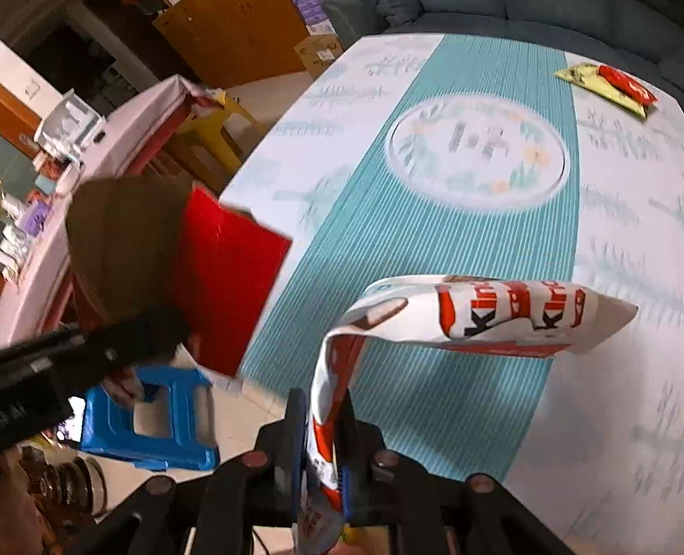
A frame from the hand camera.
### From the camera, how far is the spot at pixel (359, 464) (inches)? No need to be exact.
roughly 3 in

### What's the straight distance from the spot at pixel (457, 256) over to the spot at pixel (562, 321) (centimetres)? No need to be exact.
roughly 18 cm

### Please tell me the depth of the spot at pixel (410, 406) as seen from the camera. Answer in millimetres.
roughly 201 mm

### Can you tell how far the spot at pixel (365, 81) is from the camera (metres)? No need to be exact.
roughly 0.42 m

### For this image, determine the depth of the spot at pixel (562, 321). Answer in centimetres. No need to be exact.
roughly 7 cm

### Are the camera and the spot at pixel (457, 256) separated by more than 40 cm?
nope

